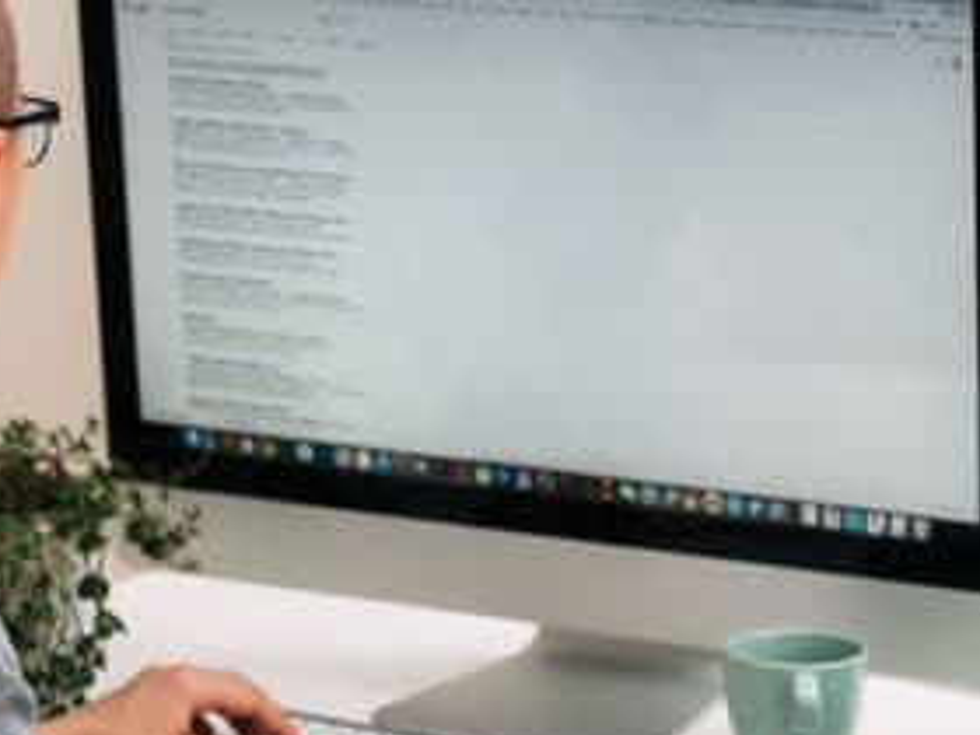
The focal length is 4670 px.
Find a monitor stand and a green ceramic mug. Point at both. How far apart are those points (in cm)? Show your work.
Monitor stand: pixel (568, 698), depth: about 267.4 cm
Green ceramic mug: pixel (792, 719), depth: about 243.8 cm
Offset in the image plane: about 10.2 cm
Depth offset = 267.4 - 243.8 = 23.6 cm
Straight-line distance = sqrt(offset in the image plane^2 + depth offset^2) = sqrt(10.2^2 + 23.6^2) = 25.7 cm
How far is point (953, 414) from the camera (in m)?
2.471
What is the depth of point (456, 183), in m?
2.597
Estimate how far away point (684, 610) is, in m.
2.610
